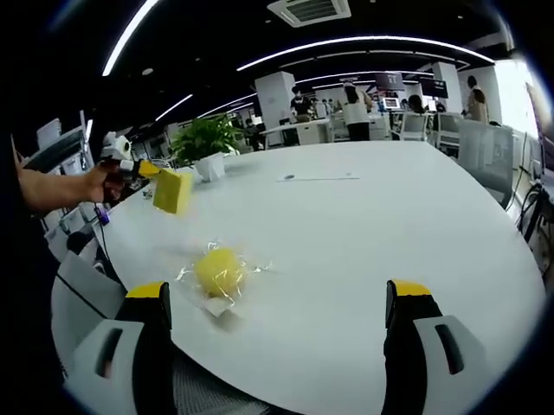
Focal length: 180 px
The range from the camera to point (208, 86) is 413 cm.
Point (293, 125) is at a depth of 310 cm.
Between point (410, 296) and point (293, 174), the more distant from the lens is point (293, 174).
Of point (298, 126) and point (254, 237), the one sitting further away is point (298, 126).
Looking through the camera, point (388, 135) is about 277 cm away.
